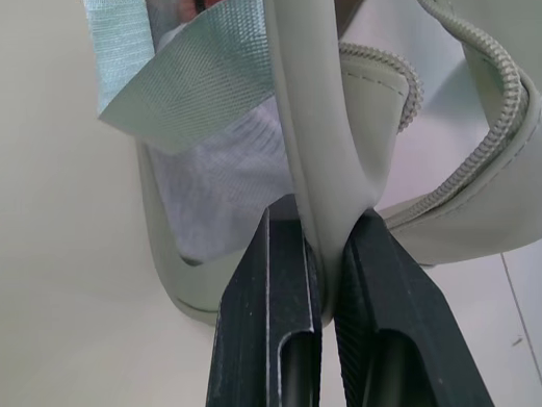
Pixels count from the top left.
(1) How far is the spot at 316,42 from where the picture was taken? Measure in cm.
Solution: 6.6 centimeters
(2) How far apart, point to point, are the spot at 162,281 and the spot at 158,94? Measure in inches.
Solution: 4.1 inches
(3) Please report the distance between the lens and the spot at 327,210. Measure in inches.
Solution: 2.7 inches
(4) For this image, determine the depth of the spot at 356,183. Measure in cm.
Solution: 7.2 centimeters
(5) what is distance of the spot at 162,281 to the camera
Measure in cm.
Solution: 18.8 centimeters
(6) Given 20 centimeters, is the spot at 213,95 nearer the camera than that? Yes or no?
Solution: yes
